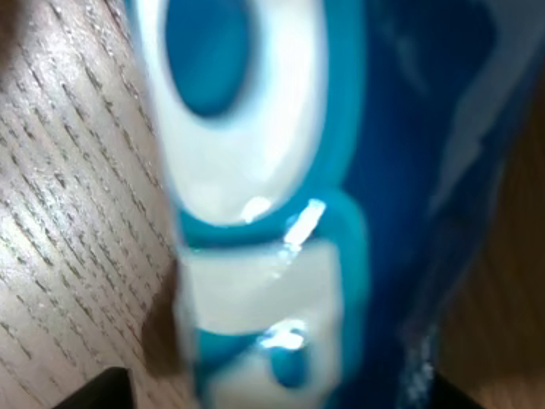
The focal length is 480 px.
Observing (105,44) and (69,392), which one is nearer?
(105,44)

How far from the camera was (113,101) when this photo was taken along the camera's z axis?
0.075 metres

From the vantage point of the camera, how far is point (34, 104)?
7.6cm

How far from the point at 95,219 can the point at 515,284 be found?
7.8 centimetres

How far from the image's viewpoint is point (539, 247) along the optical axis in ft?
0.279

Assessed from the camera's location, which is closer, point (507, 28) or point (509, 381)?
point (507, 28)

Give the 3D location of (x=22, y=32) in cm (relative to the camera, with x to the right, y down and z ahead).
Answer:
(-3.7, -2.6, 7.1)

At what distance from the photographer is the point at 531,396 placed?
100 mm

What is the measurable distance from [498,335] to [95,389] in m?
0.077

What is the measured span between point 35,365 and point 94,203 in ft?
0.141

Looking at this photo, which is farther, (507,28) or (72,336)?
(72,336)

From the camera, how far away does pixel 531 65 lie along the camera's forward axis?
0.071 meters

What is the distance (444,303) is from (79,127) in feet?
0.235

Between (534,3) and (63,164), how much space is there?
2.98 inches

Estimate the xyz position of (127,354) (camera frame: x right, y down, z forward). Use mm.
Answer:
(-30, 31, 97)

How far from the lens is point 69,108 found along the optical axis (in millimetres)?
76

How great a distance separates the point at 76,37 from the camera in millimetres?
72

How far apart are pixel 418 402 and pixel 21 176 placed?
0.252ft

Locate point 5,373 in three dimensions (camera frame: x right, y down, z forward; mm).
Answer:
(-58, 37, 100)

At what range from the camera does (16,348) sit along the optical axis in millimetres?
97

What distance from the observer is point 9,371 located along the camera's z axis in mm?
100
